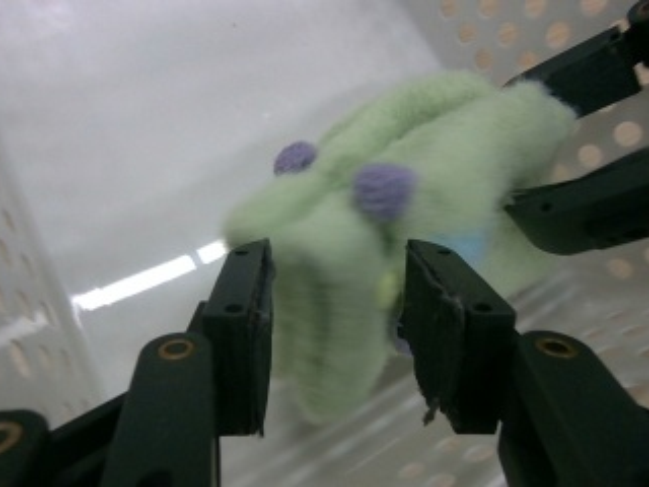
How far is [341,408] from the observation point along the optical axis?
0.458 ft

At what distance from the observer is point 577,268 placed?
0.692 feet

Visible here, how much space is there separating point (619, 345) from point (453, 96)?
14.4 centimetres

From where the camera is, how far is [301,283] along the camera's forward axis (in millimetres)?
124

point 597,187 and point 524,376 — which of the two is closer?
point 524,376

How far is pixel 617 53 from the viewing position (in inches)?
5.41

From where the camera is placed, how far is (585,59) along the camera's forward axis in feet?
0.461

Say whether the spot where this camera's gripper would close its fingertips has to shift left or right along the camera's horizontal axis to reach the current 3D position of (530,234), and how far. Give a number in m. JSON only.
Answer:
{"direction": "right", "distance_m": 0.055}

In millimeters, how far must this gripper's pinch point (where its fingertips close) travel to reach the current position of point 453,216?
39

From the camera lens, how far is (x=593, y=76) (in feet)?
0.471

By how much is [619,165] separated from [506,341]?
77 millimetres

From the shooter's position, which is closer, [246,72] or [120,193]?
[120,193]

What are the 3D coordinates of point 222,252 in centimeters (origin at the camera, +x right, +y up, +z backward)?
(-3.7, -0.3, -15.7)

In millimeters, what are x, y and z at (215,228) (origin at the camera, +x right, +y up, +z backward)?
(-40, 6, -159)

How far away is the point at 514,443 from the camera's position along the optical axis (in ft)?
0.222

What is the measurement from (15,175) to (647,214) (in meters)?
0.188

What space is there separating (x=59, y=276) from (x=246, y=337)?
9.8cm

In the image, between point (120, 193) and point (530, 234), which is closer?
point (530, 234)

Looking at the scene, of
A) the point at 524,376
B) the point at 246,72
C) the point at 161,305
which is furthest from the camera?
the point at 246,72

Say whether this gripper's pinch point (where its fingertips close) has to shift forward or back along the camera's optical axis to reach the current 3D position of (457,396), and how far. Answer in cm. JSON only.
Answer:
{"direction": "back", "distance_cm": 4.2}

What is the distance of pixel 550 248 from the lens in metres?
0.124

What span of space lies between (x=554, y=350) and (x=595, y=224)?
5.7cm

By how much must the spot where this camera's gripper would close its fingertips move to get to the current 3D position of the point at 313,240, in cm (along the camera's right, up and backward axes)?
(-0.8, 0.8, -0.7)

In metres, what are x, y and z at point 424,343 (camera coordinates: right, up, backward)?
(0.019, -0.019, -0.085)

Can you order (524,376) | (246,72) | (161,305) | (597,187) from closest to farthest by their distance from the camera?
(524,376), (597,187), (161,305), (246,72)

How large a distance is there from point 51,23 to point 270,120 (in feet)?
0.293

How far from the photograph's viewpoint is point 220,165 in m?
0.167
